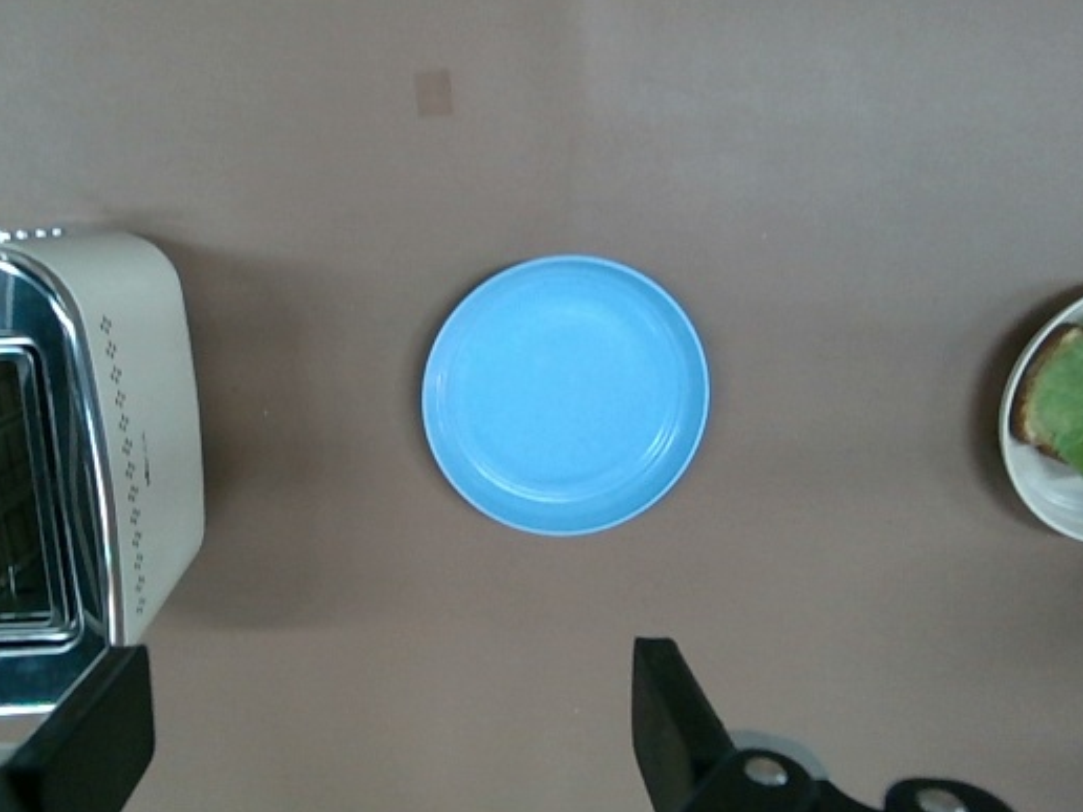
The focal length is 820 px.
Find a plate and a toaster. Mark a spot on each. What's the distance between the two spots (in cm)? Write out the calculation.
Plate: pixel (565, 374), depth ≈ 57.6 cm
Toaster: pixel (34, 343), depth ≈ 38.5 cm
Gap across the image ≈ 28.0 cm
Depth gap = 57.6 - 38.5 = 19.1 cm
Straight-line distance = √(gap across the image² + depth gap²) = √(28.0² + 19.1²) = 33.9 cm
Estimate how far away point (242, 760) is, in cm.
63.4
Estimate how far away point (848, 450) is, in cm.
59.7
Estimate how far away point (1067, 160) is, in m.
0.561
